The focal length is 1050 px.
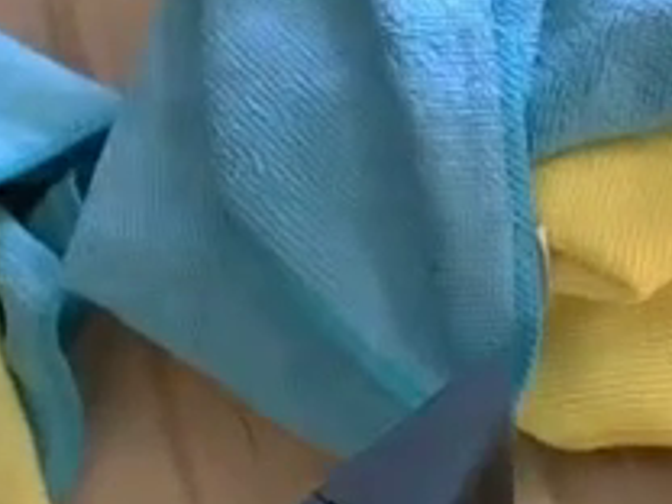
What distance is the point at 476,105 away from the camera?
230mm

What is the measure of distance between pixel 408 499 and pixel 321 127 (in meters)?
0.181

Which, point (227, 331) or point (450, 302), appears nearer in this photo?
point (450, 302)

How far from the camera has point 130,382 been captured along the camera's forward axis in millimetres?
318

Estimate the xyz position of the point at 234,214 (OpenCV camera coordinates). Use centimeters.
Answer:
(-2.3, -0.9, 25.8)

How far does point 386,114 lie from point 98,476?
0.140 metres

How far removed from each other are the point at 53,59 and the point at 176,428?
0.450 ft

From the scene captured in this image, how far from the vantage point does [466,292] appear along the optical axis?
229mm

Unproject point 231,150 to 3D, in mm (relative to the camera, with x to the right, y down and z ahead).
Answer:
(-23, -24, 258)

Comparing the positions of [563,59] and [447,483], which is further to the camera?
[563,59]

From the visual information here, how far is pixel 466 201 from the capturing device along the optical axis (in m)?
0.227

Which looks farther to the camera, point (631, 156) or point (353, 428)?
point (353, 428)

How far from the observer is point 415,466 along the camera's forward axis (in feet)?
0.259

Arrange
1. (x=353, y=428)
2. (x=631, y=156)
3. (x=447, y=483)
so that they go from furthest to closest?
1. (x=353, y=428)
2. (x=631, y=156)
3. (x=447, y=483)

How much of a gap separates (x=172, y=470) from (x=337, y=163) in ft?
0.356

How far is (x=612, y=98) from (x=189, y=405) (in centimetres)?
15.1

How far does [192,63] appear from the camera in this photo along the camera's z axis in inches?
11.06

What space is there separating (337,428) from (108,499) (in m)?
0.080

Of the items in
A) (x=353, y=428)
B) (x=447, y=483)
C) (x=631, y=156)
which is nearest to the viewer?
(x=447, y=483)

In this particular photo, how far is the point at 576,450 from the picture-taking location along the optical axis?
263mm

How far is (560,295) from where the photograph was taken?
0.239 m

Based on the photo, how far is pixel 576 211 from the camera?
22.8 centimetres

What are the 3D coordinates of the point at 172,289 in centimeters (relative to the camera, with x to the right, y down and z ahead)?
(-3.9, 0.9, 27.4)
